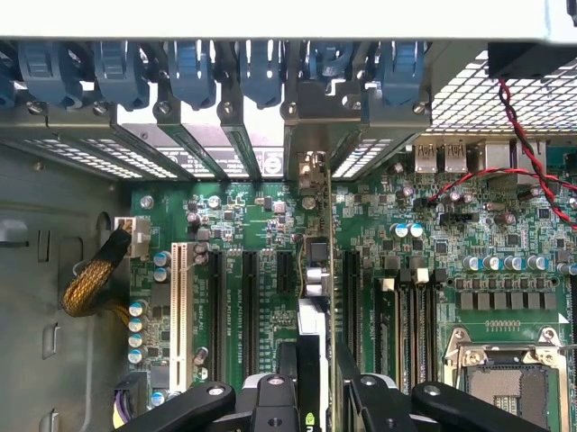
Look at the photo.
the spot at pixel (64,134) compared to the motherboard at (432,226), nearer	spot at pixel (64,134)
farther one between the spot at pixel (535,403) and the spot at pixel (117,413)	spot at pixel (535,403)
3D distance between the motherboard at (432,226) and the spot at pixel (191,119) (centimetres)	16.7
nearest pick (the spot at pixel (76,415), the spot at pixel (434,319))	spot at pixel (76,415)
